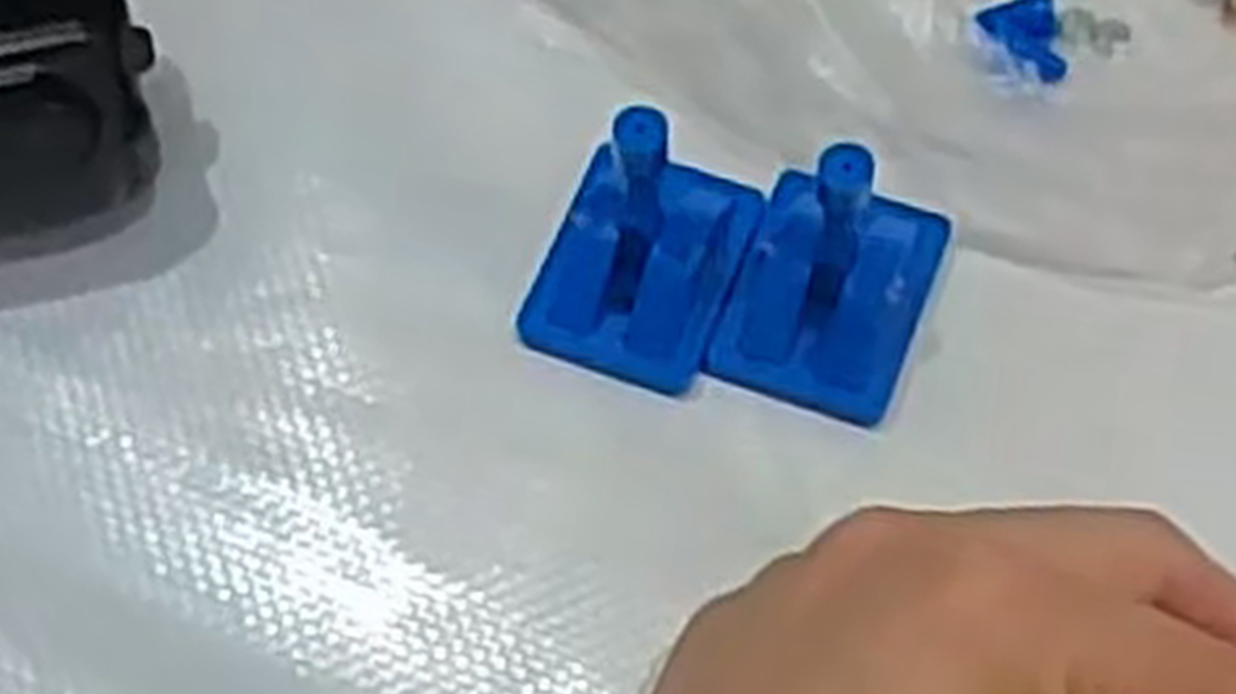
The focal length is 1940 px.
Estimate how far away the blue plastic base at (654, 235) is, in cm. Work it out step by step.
Edges: (662, 116), (547, 359)
Physical span ~ 4.7 cm
Span in pixels = sqrt((662 - 547)**2 + (359 - 116)**2) = 269 px
Distance = focal length * physical span / span in pixels = 1940 * 4.7 / 269 = 33.9 cm
